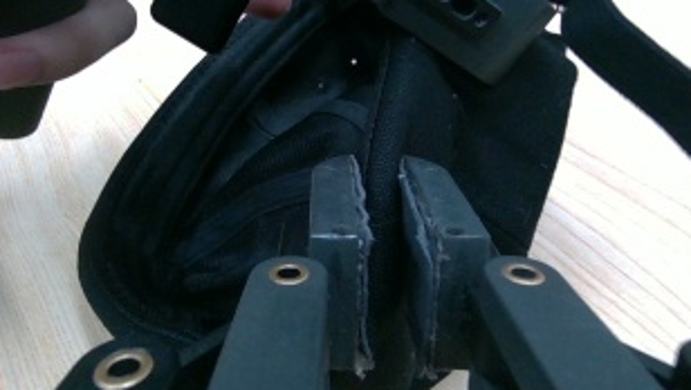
### How far away does pixel (638, 173) sit from the point where this was shot? No need to be exact.
About 23 centimeters from the camera.

### How far away does pixel (645, 337) sit from the point where this was shot? No need to be exact.
About 18 centimeters from the camera.

### How far away does pixel (337, 290) sit from the point where this was shot? No need to be exact.
About 8 centimeters from the camera.

### How far away does pixel (443, 189) sit from the point where this was shot? No need to be exact.
About 9 centimeters from the camera.

### How far away does pixel (499, 344) sit from the point where this was shot? No need to be exact.
About 6 centimeters from the camera.

### How far away does pixel (52, 39) sit from the point where this was shot? No need to be exact.
About 13 centimeters from the camera.

